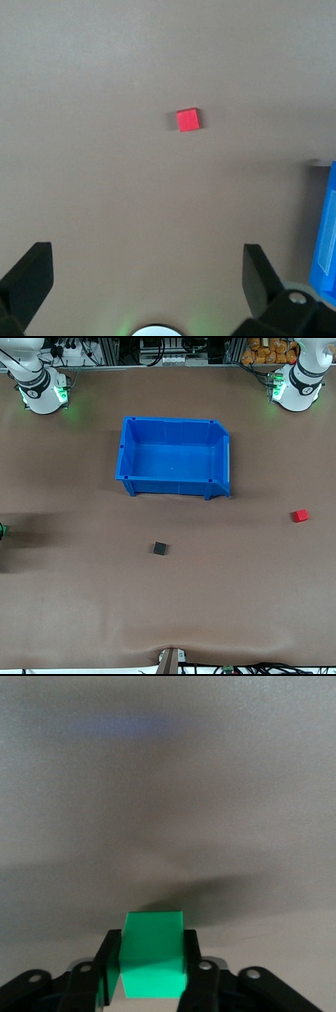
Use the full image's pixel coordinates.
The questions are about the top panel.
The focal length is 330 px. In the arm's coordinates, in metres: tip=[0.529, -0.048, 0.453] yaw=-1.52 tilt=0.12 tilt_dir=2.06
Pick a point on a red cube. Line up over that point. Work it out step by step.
Red cube: at (187, 119)
Where the gripper would land: (189, 141)
Offset right in the picture ≈ -0.003 m
Offset up in the picture ≈ 0.042 m
Picture right, in the arm's axes = (cos(yaw), sin(yaw)) = (cos(-1.52), sin(-1.52)) = (0.051, -0.999)
Picture up, in the arm's axes = (-sin(yaw), cos(yaw)) = (0.999, 0.051)
Move = offset right * picture right + offset up * picture up = -0.003 * (0.051, -0.999) + 0.042 * (0.999, 0.051) = (0.042, 0.005) m
Target = tip + move = (0.529, -0.048) + (0.042, 0.005) = (0.571, -0.043) m
Distance to move = sqrt(0.042^2 + 0.005^2) = 0.042 m
Already lined up (within 0.02 m)? 0.042 >= 0.02, so no
